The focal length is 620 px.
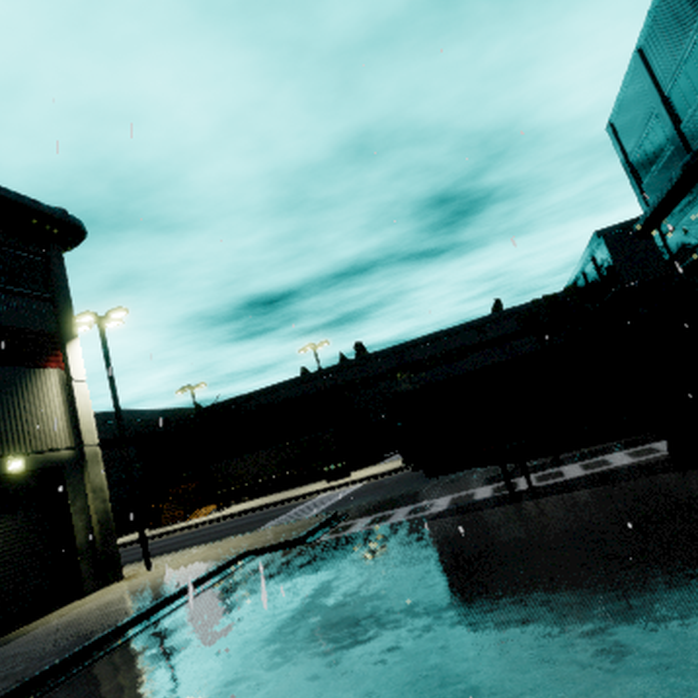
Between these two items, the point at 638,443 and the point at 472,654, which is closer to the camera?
the point at 472,654

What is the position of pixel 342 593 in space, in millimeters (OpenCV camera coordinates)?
(-213, 4678, 12744)

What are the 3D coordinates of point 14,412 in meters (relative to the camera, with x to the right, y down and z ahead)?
(-11.16, 2.03, 20.21)

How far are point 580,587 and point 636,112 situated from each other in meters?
28.1

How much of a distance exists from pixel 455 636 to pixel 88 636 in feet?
30.7

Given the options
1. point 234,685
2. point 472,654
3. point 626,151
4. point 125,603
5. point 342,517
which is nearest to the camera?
point 472,654

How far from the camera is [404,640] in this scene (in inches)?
356

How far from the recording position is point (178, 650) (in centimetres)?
1191

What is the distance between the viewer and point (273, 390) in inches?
2874

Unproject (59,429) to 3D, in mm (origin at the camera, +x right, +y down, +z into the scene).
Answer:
(-10485, 2820, 22085)

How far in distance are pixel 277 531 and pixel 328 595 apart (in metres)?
11.8

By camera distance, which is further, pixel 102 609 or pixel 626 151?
pixel 626 151

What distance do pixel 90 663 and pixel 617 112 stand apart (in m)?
33.9

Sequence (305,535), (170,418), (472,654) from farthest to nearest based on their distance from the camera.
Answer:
(170,418), (305,535), (472,654)

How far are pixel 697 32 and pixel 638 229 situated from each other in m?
12.9

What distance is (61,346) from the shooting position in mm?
23332

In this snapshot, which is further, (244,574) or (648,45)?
(648,45)

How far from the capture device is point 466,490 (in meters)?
22.8

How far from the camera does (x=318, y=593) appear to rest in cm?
1331

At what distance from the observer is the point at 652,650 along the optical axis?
6768 millimetres

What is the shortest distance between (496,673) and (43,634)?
43.7 feet

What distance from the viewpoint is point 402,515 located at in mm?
21089

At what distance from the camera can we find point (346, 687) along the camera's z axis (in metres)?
7.96
